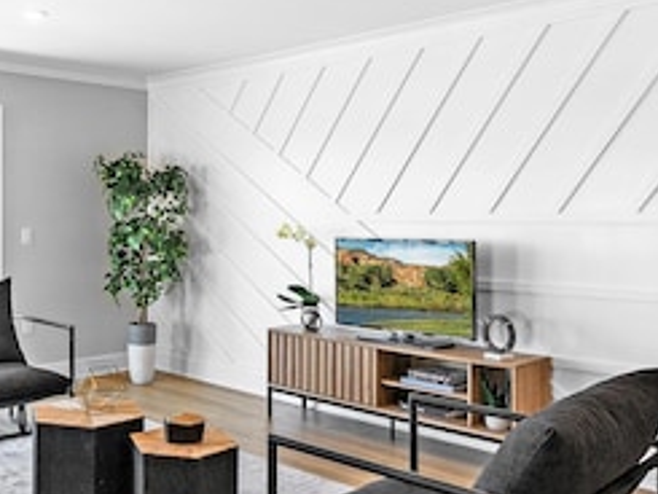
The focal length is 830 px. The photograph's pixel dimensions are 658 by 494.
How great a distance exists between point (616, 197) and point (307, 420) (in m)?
2.13

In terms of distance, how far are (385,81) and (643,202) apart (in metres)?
1.59

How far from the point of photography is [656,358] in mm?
4157

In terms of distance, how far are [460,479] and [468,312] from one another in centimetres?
82

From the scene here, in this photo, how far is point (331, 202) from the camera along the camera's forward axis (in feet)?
17.5

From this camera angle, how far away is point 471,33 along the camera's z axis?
4.67 metres

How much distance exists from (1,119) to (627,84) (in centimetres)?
380

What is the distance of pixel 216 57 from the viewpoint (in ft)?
18.3

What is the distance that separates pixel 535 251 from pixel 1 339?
9.54 ft

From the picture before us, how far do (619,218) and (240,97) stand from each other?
2643 millimetres

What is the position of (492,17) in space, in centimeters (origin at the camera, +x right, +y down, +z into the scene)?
(82, -122, 457)

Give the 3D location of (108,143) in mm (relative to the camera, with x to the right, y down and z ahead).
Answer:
(-1687, -789, 6102)

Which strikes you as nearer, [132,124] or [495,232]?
[495,232]

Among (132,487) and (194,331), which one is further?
(194,331)

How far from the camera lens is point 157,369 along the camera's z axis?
6312mm

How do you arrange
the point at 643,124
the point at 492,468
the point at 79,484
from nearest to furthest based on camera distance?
the point at 492,468, the point at 79,484, the point at 643,124

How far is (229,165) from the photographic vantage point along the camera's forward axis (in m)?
5.86

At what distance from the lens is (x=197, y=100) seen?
19.8 ft

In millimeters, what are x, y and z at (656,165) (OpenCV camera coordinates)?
(1436, -382, 4117)

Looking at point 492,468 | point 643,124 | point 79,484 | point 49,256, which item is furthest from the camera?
point 49,256

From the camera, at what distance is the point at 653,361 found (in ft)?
13.7

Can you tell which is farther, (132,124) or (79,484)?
(132,124)

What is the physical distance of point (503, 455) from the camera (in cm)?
195
